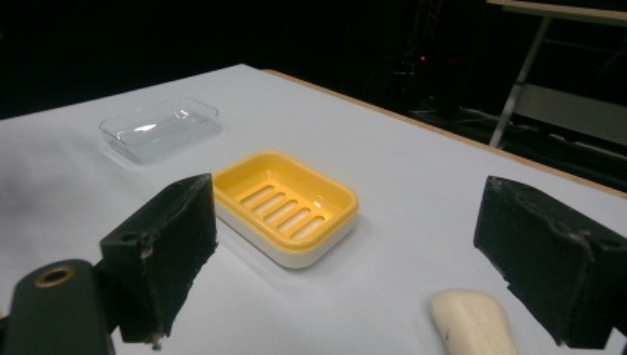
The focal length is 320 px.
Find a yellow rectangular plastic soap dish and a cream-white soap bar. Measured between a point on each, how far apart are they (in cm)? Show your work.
Yellow rectangular plastic soap dish: pixel (284, 204), depth ≈ 32.3 cm
Cream-white soap bar: pixel (469, 314), depth ≈ 20.9 cm
Difference across the image ≈ 14.5 cm
Depth difference = 32.3 - 20.9 = 11.4 cm
Straight-line distance = √(difference across the image² + depth difference²) = √(14.5² + 11.4²) = 18.4 cm
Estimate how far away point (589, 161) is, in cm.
176.8
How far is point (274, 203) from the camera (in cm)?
32.5
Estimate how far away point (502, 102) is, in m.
1.847
